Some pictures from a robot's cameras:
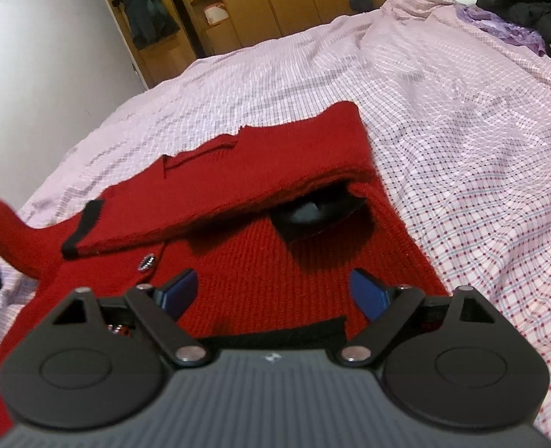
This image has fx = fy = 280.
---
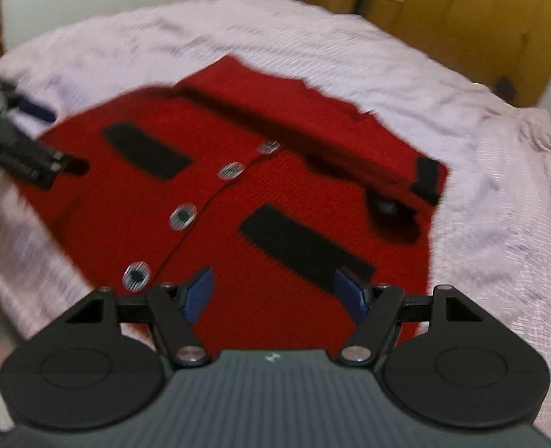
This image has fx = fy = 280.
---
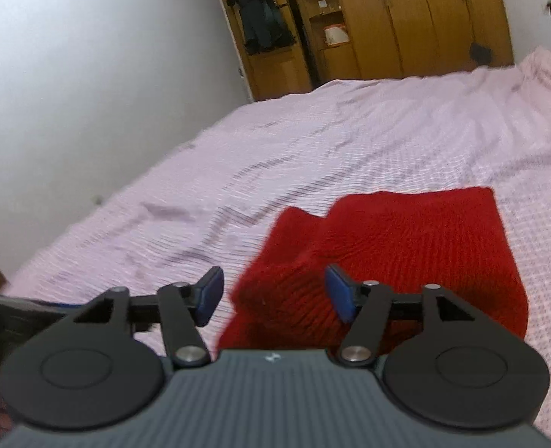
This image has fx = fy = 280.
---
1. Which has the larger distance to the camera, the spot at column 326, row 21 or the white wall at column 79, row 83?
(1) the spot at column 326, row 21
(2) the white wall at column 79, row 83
(1) the spot at column 326, row 21
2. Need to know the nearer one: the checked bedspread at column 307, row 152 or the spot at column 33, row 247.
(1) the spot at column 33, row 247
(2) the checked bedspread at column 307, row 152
(2) the checked bedspread at column 307, row 152
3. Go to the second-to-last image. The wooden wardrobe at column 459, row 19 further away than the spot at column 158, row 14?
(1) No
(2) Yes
(2) Yes
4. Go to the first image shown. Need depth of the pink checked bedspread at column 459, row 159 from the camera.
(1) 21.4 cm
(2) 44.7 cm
(1) 21.4 cm
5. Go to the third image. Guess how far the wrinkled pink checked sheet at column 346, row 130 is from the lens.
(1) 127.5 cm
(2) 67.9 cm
(2) 67.9 cm
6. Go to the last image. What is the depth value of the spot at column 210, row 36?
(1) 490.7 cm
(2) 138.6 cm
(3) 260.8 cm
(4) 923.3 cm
(3) 260.8 cm
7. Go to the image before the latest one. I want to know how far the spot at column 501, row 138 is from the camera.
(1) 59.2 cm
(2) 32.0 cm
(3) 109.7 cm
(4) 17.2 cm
(1) 59.2 cm
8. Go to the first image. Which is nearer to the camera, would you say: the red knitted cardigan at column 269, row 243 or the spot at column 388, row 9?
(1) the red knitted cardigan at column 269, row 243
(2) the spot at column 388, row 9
(1) the red knitted cardigan at column 269, row 243
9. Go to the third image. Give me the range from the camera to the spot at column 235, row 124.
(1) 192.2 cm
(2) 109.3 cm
(2) 109.3 cm
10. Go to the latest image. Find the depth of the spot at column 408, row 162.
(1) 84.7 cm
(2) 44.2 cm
(2) 44.2 cm
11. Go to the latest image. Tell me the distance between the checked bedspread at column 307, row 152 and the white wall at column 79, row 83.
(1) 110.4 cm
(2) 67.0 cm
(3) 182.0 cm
(3) 182.0 cm
